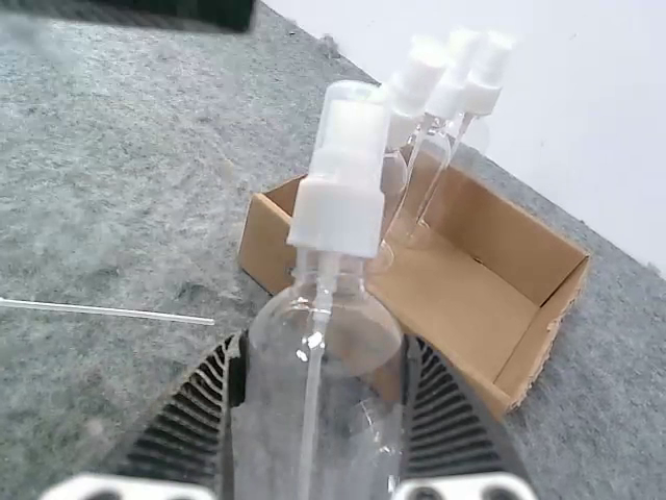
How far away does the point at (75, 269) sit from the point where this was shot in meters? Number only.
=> 0.235
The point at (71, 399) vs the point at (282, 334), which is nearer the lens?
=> point at (282, 334)
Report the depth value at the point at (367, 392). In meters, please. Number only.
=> 0.114
